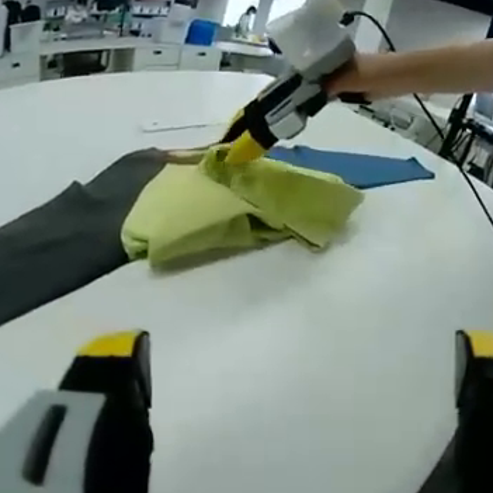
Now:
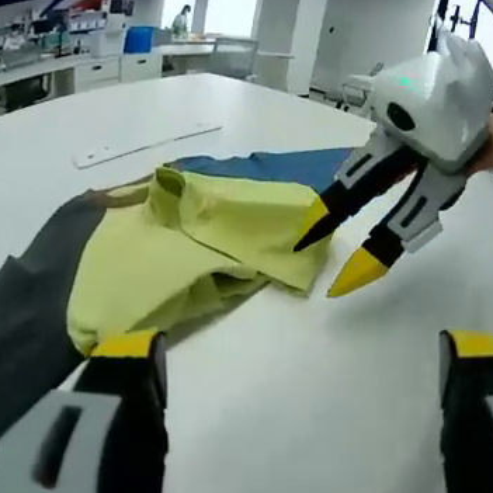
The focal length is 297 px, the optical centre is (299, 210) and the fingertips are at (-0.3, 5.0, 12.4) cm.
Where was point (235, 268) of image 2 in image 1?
[268, 217]
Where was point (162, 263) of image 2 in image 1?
[209, 202]
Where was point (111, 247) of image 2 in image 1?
[168, 188]
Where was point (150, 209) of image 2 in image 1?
[204, 168]
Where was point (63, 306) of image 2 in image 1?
[121, 221]
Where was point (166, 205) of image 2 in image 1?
[216, 168]
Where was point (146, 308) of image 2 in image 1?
[193, 228]
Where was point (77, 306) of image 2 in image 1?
[133, 222]
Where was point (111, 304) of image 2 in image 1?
[162, 223]
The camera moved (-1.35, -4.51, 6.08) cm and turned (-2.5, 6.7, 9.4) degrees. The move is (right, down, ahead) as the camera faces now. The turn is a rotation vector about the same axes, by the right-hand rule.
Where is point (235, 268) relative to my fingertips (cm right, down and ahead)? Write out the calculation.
Match in image 1: (268, 217)
Lens distortion: small
With the camera's turn undone = (268, 217) rotated by (2.5, -6.7, -9.4) degrees = (233, 212)
Parallax in y = 212 − 268 = -56 px
Pixels from centre = 212 − 210 = 2 px
Depth = (focal length × move down − pixels from centre × move ahead) / parallax = (297 × (-4.51) − 2 × 6.08) / (-56) = (-1339.47 − 12.16) / (-56) = -1351.63 / (-56) = 24.1 cm
Right of the camera = (x − centre x) × depth / focal length = (235 − 299) × 24.1 / 297 = -5.2 cm
Down from the camera = (y − centre y) × depth / focal length = (268 − 210) × 24.1 / 297 = 4.7 cm
Offset = (right, down, depth) − fingertips = (-5.2, 4.7, 24.1) − (-0.3, 5.0, 12.4) = (-4.9, -0.3, 11.7) cm
Would the fingertips close on that exact spot? no
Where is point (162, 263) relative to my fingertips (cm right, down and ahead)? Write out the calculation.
Match in image 1: (209, 202)
Lens distortion: too large to triangulate
Depth by eye ≈ 23.5 cm
Right of the camera ≈ -11.9 cm
Down from the camera ≈ 4.6 cm
Offset = (right, down, depth) − fingertips = (-11.9, 4.6, 23.5) − (-0.3, 5.0, 12.4) = (-11.6, -0.4, 11.1) cm
Would the fingertips close on that exact spot? no
